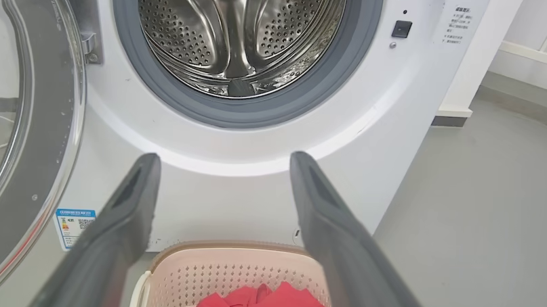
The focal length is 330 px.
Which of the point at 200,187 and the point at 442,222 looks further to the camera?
the point at 442,222

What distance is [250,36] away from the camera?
804 mm

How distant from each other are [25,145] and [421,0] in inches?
19.36

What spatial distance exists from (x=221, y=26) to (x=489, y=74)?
1.556 m

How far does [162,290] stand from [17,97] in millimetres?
363

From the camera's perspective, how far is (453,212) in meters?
0.940

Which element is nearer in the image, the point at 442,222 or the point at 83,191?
the point at 83,191

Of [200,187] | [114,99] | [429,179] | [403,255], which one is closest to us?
[114,99]

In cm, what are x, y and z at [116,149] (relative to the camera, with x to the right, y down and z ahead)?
(-23.4, -0.5, 47.2)

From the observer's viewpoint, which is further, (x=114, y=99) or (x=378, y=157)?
(x=378, y=157)

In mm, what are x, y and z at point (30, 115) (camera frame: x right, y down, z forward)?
(-230, -36, 285)

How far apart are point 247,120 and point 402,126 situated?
0.238 meters

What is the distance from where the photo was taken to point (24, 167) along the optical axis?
29.5 cm

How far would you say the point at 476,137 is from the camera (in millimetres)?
1304

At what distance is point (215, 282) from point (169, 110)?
0.988 feet

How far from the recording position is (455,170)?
1104 millimetres

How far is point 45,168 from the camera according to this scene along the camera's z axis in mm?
303

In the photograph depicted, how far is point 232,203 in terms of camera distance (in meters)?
0.576

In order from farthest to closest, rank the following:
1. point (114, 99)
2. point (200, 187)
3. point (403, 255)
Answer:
1. point (403, 255)
2. point (200, 187)
3. point (114, 99)

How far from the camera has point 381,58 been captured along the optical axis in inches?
19.07

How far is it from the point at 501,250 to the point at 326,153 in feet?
1.948

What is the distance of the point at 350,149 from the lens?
548 mm

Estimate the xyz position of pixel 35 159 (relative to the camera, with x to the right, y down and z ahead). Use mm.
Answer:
(-234, 6, 300)
